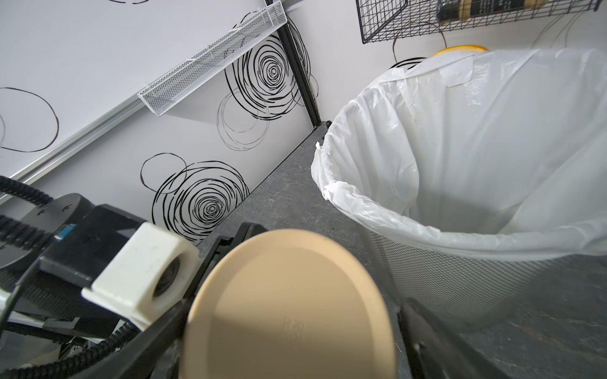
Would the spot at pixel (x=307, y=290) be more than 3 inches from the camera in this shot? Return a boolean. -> True
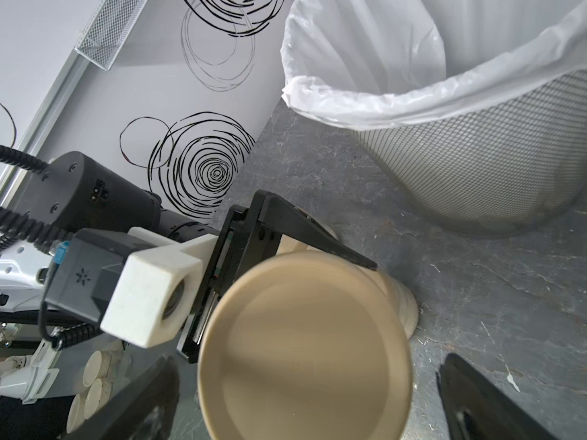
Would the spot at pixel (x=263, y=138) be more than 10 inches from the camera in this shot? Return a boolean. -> True
